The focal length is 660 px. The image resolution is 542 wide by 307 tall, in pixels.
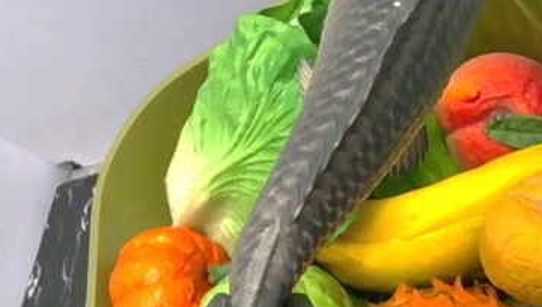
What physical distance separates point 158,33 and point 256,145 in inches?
10.61

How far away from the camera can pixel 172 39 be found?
0.569 m

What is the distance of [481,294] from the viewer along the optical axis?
0.295 metres

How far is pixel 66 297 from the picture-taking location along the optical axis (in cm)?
65.6

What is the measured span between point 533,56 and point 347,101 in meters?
0.271

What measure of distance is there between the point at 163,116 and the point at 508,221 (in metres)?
0.221

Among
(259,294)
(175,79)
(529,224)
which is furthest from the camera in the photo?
(175,79)

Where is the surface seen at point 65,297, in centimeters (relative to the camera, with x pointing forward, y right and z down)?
(65.6, -20.8, 14.6)

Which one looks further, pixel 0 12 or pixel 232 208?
pixel 0 12

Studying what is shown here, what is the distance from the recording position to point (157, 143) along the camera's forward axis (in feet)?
1.357

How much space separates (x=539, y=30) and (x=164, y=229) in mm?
222

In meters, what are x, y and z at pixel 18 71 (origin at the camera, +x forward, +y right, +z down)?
(0.645, -0.241, -0.077)

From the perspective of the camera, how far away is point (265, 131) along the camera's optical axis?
0.326 metres

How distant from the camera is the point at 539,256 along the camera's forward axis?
266 millimetres

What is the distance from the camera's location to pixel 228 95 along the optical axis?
34.5 cm

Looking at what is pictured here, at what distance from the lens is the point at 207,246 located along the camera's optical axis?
362 millimetres

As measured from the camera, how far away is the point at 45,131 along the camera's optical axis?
0.734m

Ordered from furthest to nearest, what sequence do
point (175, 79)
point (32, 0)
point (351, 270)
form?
point (32, 0) → point (175, 79) → point (351, 270)

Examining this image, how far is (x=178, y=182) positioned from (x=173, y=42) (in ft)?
0.723

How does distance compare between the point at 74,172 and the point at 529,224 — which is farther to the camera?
the point at 74,172

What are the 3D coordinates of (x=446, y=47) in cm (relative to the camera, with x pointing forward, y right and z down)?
(13.3, 3.5, -2.1)

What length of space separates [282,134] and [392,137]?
0.625ft

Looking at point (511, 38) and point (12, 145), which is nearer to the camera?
point (511, 38)
